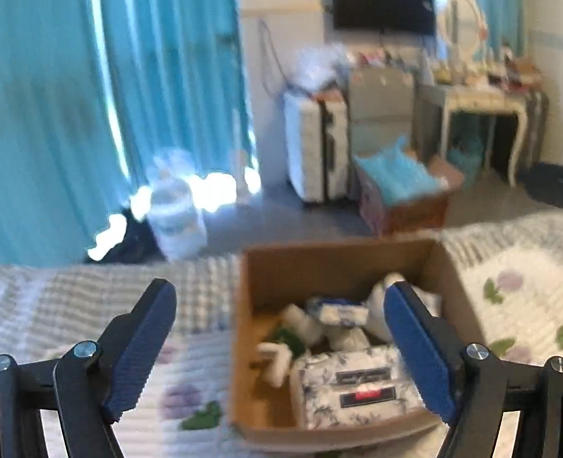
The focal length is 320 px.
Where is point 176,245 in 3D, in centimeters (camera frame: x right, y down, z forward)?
(-52.3, 9.0, 156.0)

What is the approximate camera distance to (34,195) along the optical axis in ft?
3.407

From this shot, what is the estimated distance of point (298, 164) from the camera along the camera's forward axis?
71.04 inches

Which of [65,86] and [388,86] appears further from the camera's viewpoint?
[388,86]

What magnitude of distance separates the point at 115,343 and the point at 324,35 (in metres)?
2.045

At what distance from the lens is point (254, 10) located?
160.4cm

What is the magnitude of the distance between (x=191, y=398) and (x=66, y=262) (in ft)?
4.251

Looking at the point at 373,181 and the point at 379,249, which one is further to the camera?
the point at 373,181

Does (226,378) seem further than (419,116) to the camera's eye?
No

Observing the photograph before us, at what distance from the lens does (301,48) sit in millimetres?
1742

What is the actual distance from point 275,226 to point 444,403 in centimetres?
175.3

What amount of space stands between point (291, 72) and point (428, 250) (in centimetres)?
177.7

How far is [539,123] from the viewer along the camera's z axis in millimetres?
1700

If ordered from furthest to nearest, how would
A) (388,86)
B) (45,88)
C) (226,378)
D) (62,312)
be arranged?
(388,86), (45,88), (62,312), (226,378)

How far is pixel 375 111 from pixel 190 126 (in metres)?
1.149

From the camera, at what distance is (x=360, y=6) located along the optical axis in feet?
5.117

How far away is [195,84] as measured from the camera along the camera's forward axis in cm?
183.5

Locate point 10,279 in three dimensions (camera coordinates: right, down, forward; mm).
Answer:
(-517, 113, 453)

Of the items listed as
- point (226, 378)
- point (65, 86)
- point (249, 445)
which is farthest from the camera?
point (65, 86)

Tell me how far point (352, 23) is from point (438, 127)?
2.732 feet

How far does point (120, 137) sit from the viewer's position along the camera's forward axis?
1880mm

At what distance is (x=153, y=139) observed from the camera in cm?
198.0

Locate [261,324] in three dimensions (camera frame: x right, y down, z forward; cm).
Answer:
(-2.3, 11.5, 37.7)
